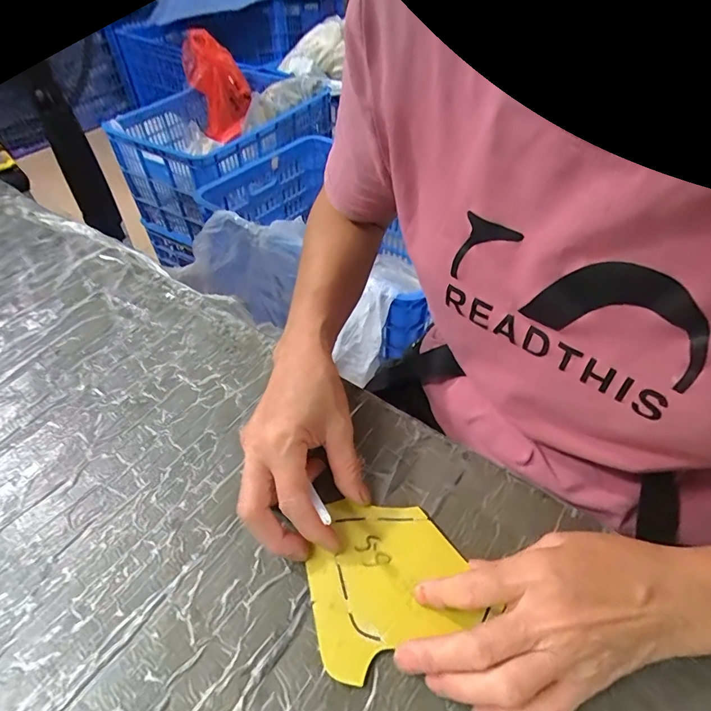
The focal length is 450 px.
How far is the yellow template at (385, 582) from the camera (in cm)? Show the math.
Endpoints: (353, 503), (355, 687)
Actual size ≈ 11.8 cm
Apparent size = √((355 − 353)² + (687 − 503)²) = 184 px
Distance = focal length × actual size / apparent size = 450 × 11.8 / 184 = 28.9 cm
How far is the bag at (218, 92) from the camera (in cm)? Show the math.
Endpoints: (197, 28), (236, 137)
Actual size ≈ 37.4 cm
Apparent size = √((236 − 197)² + (137 − 28)²) = 116 px
Distance = focal length × actual size / apparent size = 450 × 37.4 / 116 = 145.1 cm
